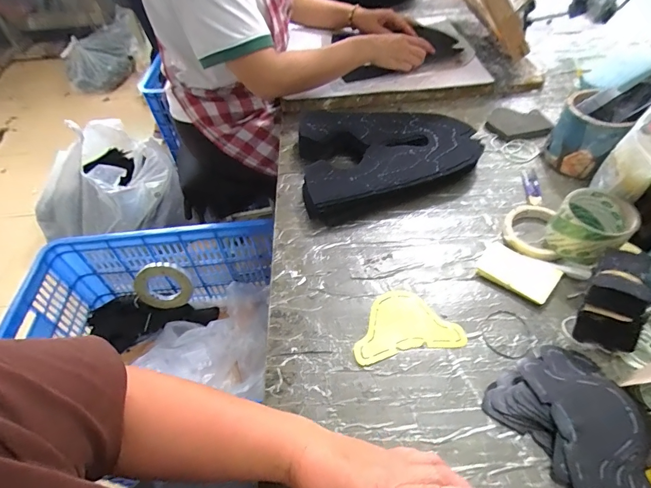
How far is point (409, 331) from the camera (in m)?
0.492
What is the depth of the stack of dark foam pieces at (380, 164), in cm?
67.7
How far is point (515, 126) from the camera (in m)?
0.718
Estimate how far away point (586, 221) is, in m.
0.486
